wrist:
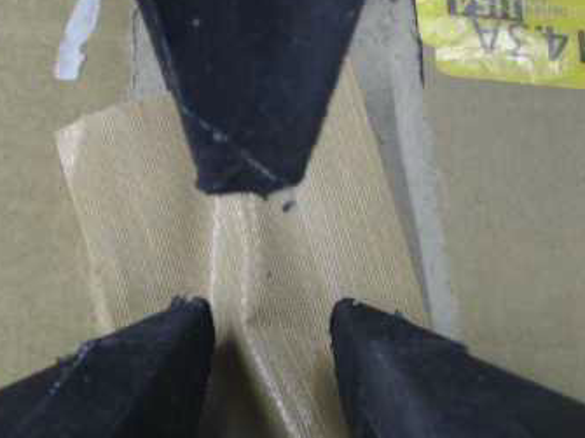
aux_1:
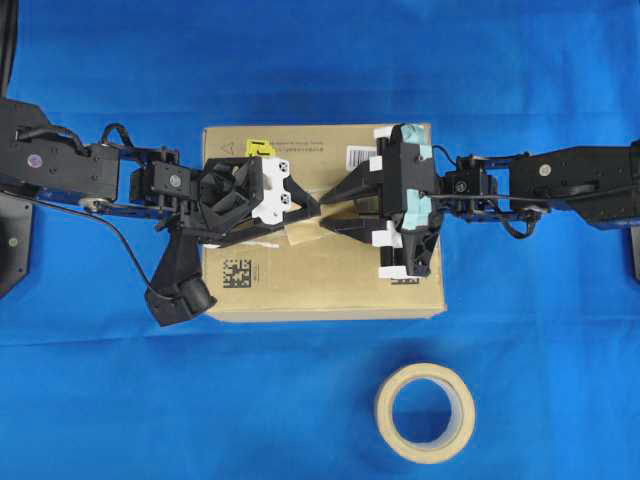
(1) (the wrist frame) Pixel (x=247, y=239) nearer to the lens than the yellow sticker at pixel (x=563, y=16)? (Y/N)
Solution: Y.
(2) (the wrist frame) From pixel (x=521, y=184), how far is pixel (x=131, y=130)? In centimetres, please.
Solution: 6.6 cm.
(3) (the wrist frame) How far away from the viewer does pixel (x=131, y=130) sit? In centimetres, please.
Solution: 18.5 cm.
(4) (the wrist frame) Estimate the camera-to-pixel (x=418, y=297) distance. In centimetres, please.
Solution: 18.0 cm.
